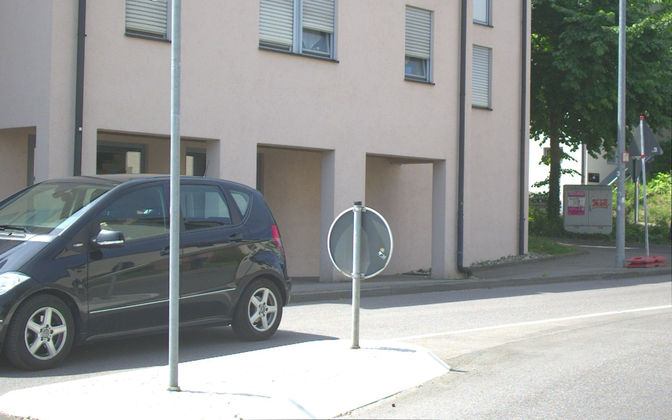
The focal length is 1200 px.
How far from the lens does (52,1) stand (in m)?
16.4

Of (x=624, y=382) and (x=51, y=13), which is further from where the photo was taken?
(x=51, y=13)

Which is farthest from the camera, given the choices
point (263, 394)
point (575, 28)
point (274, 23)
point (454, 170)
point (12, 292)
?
point (575, 28)

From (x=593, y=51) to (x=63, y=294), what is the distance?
21.6 m

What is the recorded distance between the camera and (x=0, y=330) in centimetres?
908

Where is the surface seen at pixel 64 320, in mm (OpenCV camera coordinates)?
(-2158, 910, 9600)

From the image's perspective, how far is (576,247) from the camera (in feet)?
94.4

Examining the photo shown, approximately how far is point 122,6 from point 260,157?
3.34 m

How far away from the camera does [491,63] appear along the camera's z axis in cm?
2631

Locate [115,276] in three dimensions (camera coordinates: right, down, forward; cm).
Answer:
(-180, 58, 992)

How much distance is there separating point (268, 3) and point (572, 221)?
811 inches

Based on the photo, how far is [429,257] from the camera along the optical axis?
2469 cm

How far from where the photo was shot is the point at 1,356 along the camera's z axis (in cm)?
926

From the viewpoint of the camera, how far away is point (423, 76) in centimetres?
2197

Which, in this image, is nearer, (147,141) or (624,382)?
(624,382)

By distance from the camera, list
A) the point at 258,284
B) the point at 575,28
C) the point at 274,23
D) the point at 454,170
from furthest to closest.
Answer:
the point at 575,28
the point at 454,170
the point at 274,23
the point at 258,284

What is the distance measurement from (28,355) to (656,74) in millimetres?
23825

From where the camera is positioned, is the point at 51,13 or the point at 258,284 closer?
the point at 258,284

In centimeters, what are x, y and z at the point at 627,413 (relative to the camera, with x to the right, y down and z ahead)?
(203, 143, 828)

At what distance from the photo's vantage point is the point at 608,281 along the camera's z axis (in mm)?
20794

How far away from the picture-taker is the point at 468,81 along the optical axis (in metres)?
22.9

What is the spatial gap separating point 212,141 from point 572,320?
6.76 metres

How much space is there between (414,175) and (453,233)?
7.23 feet
